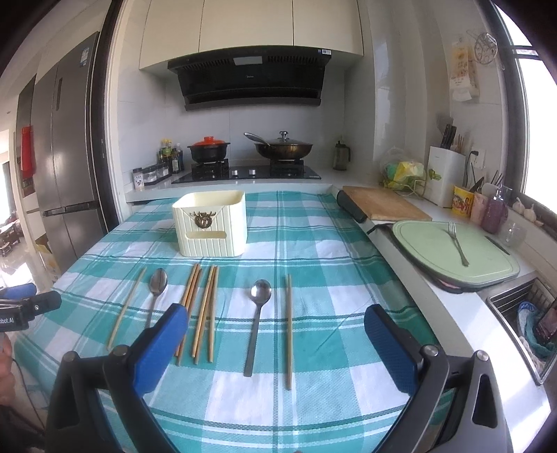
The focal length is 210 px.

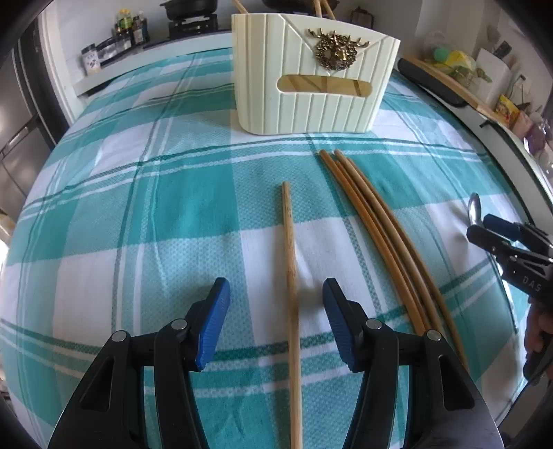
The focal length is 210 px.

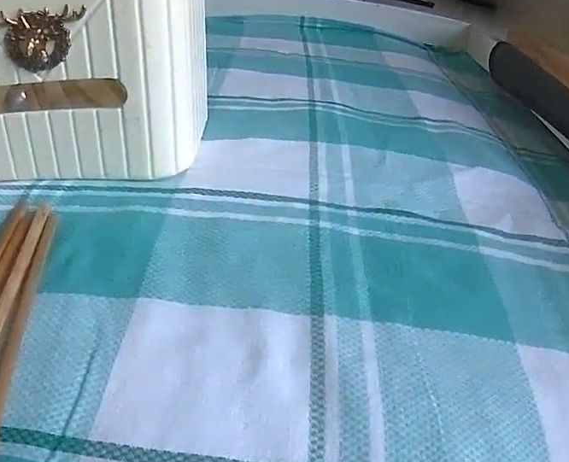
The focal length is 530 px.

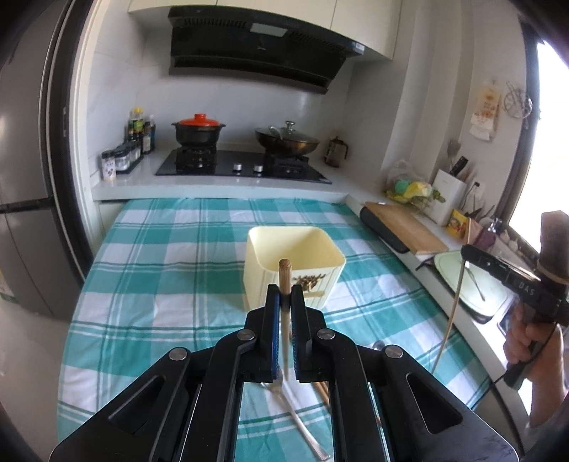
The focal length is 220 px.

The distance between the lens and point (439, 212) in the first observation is 24.8 inches.
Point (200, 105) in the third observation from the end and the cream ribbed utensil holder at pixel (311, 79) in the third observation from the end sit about 6.2 inches from each other.
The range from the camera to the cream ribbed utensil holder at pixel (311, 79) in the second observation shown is 6.1 inches.
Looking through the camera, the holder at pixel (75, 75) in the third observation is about 10.7 inches away.
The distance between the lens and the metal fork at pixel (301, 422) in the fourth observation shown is 9.2 inches.
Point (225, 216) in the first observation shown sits 17.3 inches from the camera.
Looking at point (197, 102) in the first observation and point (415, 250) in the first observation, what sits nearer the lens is point (415, 250) in the first observation.
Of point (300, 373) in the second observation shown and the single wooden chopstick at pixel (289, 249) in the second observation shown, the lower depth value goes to point (300, 373) in the second observation shown.
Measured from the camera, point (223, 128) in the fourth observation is 44.1 inches away.
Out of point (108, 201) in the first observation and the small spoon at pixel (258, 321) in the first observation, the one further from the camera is point (108, 201) in the first observation.
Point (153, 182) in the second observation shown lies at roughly 6.5 inches from the camera.
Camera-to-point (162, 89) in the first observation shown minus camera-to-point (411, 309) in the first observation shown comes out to 29.4 inches.
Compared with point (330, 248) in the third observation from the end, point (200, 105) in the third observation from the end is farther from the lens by 3.8 inches.
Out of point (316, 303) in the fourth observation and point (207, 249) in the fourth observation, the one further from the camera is point (207, 249) in the fourth observation.
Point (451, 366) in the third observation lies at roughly 8.3 inches from the camera.
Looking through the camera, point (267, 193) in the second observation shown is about 6.3 inches away.
